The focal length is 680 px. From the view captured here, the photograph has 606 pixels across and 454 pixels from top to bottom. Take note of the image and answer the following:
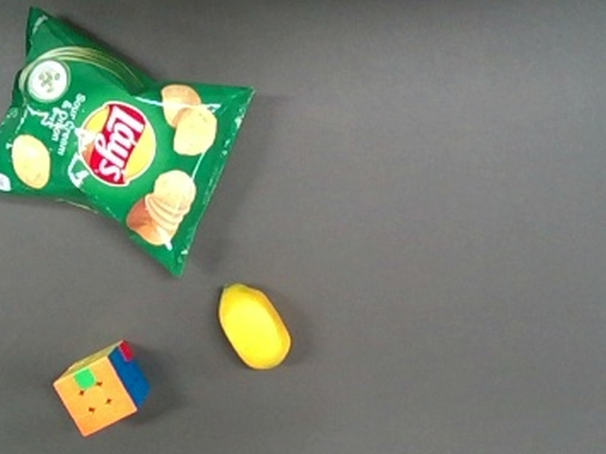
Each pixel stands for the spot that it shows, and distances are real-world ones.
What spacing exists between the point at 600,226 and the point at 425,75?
0.204 m

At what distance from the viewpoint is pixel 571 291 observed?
618mm

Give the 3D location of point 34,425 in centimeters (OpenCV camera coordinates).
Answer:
(-24.7, 18.4, 61.3)

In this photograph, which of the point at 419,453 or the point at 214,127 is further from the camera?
the point at 419,453

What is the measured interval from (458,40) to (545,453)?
1.261 ft

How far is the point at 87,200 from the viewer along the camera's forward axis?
1.810 feet

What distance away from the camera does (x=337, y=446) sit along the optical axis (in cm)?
62.5

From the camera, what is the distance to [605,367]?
0.628 m

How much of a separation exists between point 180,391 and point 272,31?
12.99 inches

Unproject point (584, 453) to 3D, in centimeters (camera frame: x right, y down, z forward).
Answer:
(26.1, 21.1, 63.9)

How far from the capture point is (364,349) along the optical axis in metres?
0.615

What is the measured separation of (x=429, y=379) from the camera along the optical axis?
0.621m

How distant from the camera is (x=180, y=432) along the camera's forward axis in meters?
0.618

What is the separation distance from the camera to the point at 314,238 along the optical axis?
601 millimetres

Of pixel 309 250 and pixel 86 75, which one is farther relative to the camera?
pixel 309 250

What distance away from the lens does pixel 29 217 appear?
0.590m

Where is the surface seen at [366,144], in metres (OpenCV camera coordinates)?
(0.054, -0.071, 0.593)

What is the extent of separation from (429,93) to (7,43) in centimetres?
36.1

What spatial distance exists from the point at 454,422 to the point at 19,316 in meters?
0.409

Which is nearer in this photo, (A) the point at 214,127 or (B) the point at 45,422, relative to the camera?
(A) the point at 214,127

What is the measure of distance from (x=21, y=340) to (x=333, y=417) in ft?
0.961
